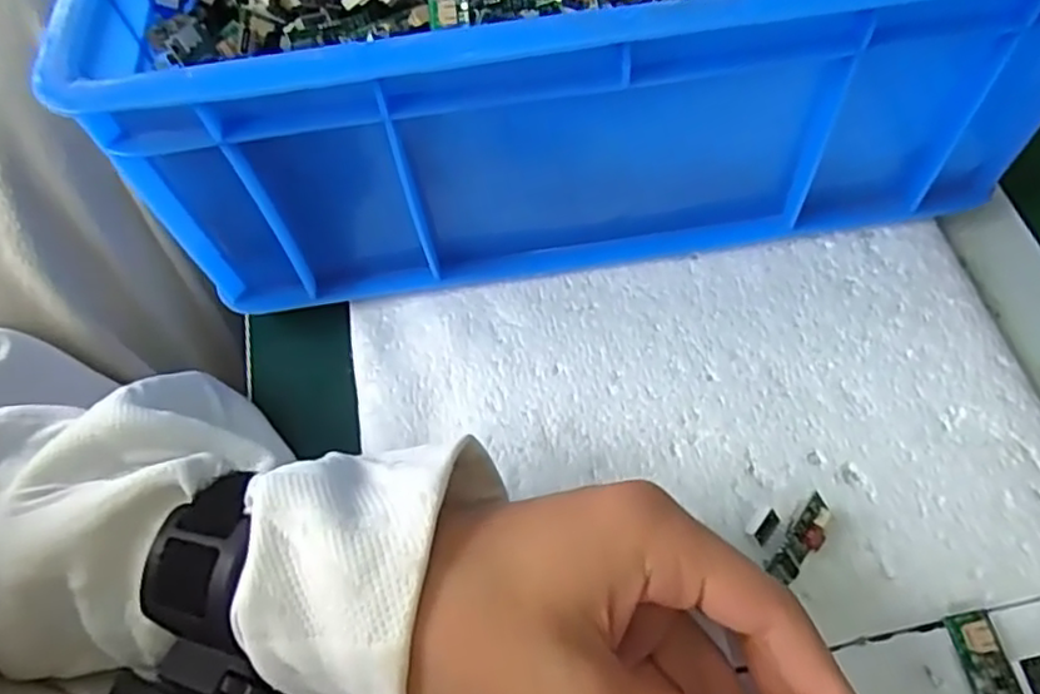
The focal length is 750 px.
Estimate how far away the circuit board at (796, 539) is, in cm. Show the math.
Endpoints: (827, 505), (772, 576)
True size ~ 3.0 cm
Apparent size = sqrt((827 - 772)**2 + (576 - 505)**2) = 90 px
Depth = focal length * true size / apparent size = 750 * 3.0 / 90 = 25.0 cm
